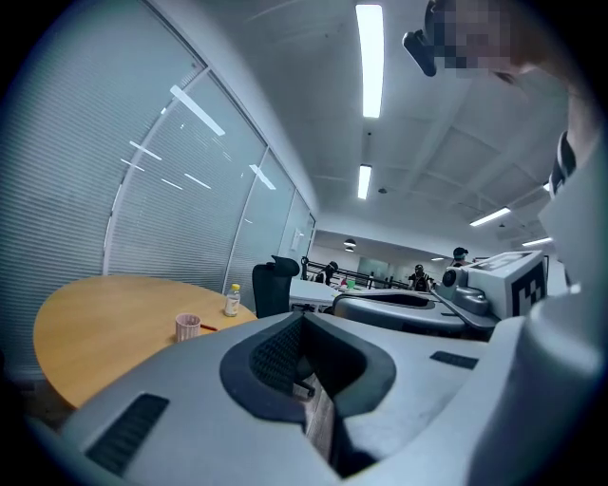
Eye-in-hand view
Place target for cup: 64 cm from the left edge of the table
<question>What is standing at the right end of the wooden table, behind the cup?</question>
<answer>It is a small bottle.</answer>
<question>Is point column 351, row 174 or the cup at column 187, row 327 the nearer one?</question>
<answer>the cup at column 187, row 327</answer>
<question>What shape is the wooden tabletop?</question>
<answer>Rounded, like an oval</answer>
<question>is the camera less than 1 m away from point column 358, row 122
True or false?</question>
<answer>false</answer>
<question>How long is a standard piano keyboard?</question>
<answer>A standard 88-key piano keyboard is about 1.2 metres long.</answer>
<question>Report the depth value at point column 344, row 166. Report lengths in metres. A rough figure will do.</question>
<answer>approx. 3.0 m</answer>
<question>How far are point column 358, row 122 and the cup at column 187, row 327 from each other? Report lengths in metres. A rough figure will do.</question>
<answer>approx. 3.0 m</answer>
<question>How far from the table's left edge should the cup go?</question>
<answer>64 cm</answer>
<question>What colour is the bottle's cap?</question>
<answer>The bottle's cap is yellow.</answer>
